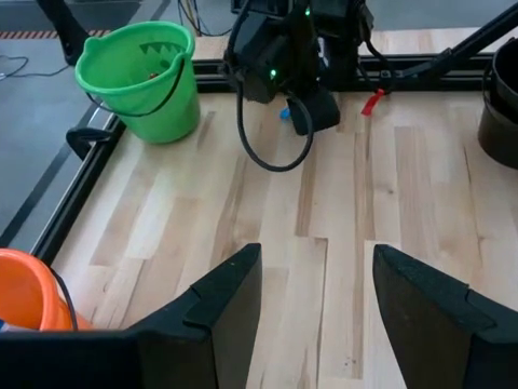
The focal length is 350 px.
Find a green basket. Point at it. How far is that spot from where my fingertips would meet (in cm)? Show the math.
Where the fingertips would meet: at (319, 259), depth ≈ 11.0 cm
Green basket: at (140, 52), depth ≈ 55.3 cm
Ahead = object depth - fingertip depth = 55.3 - 11.0 = 44.3 cm
Right of the fingertips ≈ -24.3 cm
Down from the fingertips ≈ -25.0 cm
Distance = √(ahead² + right² + down²) = √(44.3² + (-24.3)² + (-25.0)²) = 56.4 cm
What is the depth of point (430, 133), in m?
0.515
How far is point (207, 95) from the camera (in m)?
0.624
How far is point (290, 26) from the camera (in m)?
0.365
